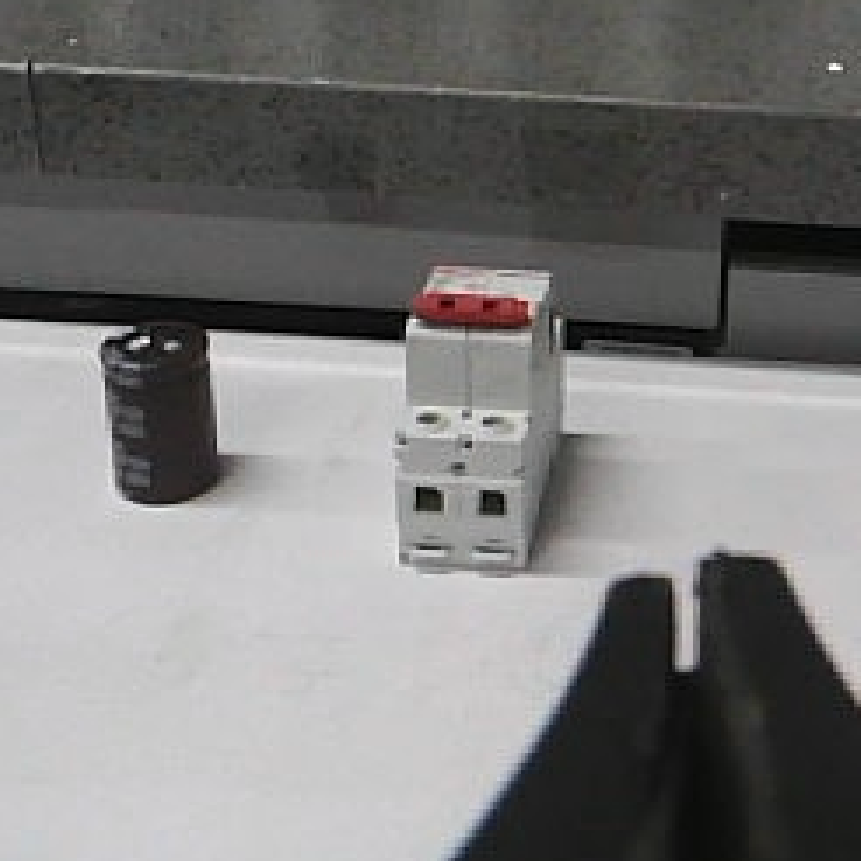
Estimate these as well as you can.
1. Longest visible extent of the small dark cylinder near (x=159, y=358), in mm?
about 52mm
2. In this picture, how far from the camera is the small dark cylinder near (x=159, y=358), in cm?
about 48.8cm
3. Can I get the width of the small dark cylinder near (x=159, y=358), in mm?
about 28mm
